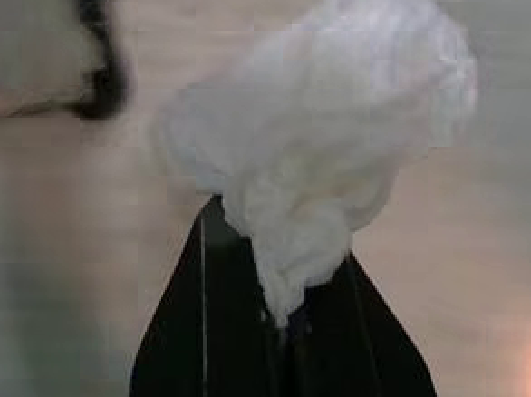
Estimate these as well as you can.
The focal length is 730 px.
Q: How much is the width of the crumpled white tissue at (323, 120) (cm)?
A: roughly 2.6 cm
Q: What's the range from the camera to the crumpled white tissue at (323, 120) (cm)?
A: roughly 8.8 cm
